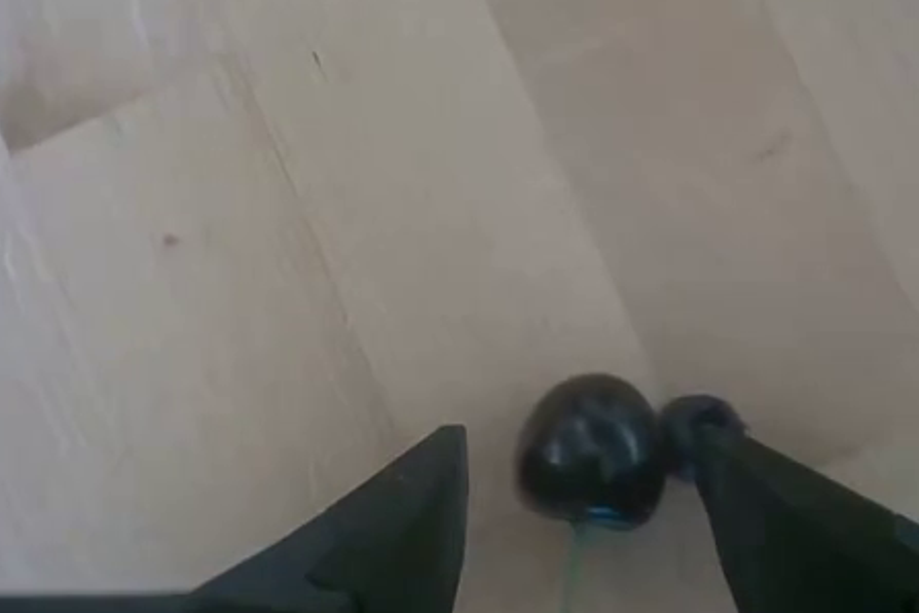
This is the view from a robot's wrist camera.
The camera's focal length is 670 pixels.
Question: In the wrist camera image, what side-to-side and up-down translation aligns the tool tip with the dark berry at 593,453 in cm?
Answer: 0.2 to the left, 0.7 up

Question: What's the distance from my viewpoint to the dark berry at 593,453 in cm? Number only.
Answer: 10.1

